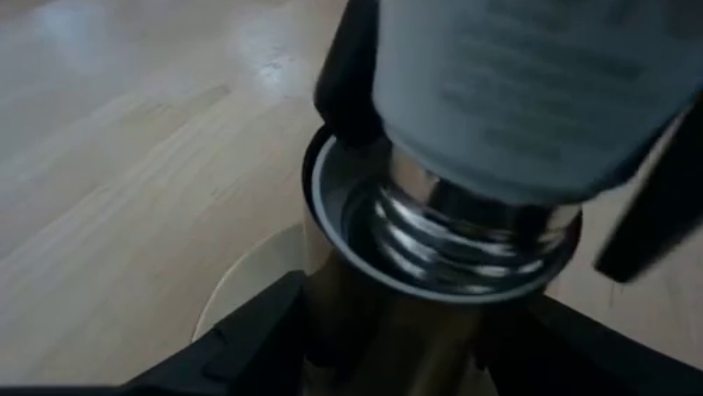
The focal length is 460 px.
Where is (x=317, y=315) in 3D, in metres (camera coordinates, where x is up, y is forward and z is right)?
(-0.022, 0.085, -0.006)

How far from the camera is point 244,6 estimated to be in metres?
0.37

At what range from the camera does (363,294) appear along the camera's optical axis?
0.233ft

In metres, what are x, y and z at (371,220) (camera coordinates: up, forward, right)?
(-0.004, 0.072, 0.003)

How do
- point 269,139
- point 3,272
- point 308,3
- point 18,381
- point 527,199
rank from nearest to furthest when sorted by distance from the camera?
point 527,199, point 18,381, point 3,272, point 269,139, point 308,3

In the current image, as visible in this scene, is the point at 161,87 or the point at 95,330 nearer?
the point at 95,330

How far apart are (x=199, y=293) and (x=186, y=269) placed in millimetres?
12

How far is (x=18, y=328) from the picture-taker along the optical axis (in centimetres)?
13.5

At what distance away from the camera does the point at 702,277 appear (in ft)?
0.59

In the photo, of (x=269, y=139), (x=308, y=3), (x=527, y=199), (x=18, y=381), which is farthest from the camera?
(x=308, y=3)

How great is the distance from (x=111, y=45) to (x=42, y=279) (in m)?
0.20

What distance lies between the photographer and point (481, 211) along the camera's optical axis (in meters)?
0.06

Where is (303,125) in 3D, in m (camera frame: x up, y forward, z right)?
(0.038, 0.240, -0.025)

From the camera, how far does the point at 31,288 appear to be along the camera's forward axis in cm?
14.6

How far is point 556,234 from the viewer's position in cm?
6.7

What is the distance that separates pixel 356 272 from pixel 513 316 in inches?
1.05

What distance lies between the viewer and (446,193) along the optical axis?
0.06 metres

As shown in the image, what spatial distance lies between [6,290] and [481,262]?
0.505 feet

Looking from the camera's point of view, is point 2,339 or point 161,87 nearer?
point 2,339

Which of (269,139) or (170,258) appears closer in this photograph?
(170,258)

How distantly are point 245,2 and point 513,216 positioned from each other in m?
0.37

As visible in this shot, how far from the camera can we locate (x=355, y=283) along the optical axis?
7.1cm
